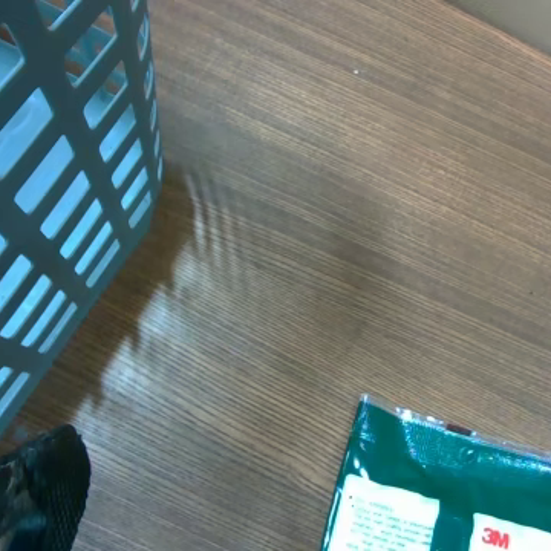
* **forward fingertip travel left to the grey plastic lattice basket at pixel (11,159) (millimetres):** 81
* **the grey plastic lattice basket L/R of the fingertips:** left
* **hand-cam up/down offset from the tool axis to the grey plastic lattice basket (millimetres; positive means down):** -38
